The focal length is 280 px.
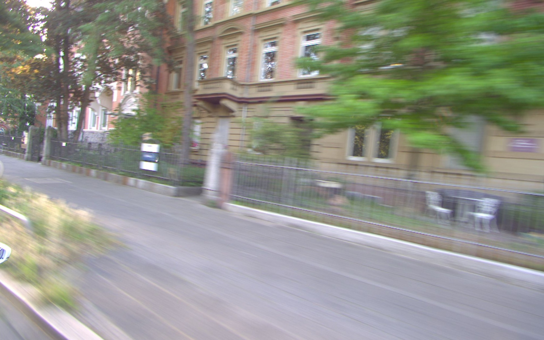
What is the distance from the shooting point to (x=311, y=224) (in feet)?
18.6

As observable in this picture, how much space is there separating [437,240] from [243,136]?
11.3 metres

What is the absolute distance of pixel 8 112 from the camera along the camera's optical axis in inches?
1218

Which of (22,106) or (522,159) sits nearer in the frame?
(522,159)

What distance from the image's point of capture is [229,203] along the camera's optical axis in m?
6.99

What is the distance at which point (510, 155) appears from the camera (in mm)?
8534

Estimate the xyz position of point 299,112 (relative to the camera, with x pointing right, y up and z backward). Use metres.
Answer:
(0.66, 1.55, -6.93)

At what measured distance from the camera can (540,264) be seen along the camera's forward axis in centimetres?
410

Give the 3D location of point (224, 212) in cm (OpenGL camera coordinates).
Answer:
(-120, -82, -694)

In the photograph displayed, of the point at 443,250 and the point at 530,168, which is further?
the point at 530,168

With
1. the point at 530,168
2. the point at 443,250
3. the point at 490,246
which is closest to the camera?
the point at 443,250

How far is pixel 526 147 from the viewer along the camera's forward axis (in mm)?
8353

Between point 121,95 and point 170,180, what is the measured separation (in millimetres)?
14354

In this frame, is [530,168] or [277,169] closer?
[277,169]

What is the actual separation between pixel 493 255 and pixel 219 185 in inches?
227

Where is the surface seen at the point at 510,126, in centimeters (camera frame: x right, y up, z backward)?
(543, 113, -641)

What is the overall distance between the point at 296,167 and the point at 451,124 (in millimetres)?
3229

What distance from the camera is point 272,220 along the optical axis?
621 cm

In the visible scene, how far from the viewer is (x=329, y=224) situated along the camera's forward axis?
571cm

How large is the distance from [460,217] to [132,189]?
1001 cm

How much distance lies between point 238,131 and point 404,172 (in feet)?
27.0

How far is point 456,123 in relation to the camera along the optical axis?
219 inches

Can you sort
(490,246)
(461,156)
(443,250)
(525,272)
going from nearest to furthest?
1. (525,272)
2. (443,250)
3. (490,246)
4. (461,156)
